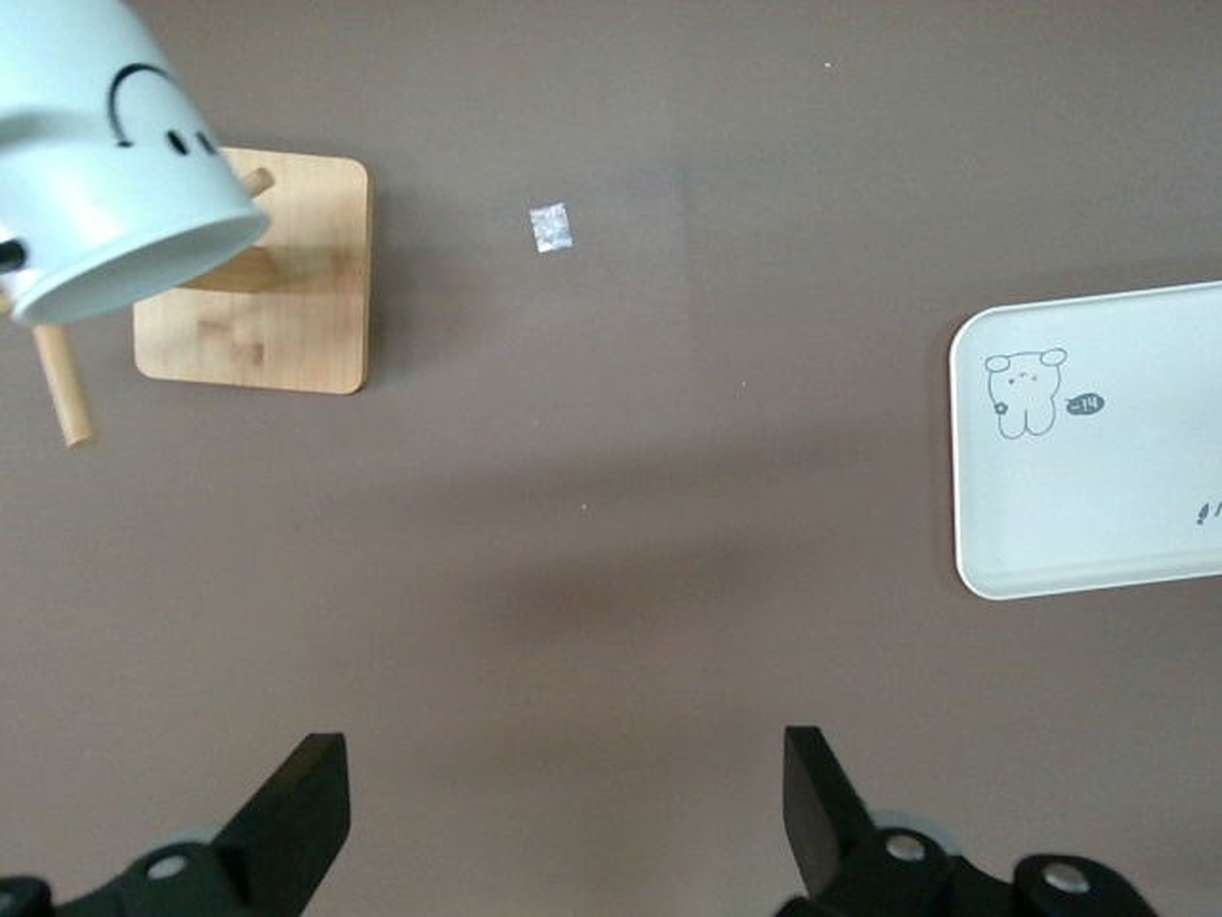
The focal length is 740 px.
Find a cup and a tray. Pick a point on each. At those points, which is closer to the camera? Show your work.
Cup: at (125, 205), depth ≈ 24.3 cm
Tray: at (1083, 400), depth ≈ 54.1 cm
Compare the depths: 24.3 < 54.1
Closer: cup
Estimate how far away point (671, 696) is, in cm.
58.1
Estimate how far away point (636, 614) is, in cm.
56.8
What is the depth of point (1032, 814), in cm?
60.4
